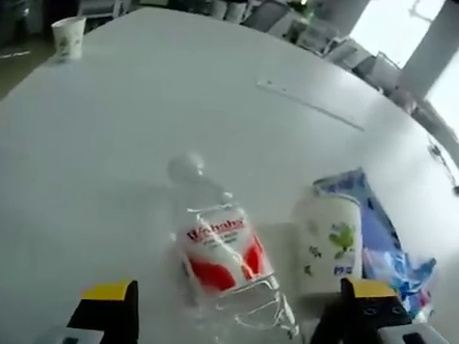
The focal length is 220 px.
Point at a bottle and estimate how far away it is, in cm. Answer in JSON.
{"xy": [257, 299], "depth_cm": 12.1}
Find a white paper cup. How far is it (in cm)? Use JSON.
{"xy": [68, 47], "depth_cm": 25.5}
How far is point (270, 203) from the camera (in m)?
0.233
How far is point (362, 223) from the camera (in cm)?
24.8
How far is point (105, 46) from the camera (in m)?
0.347
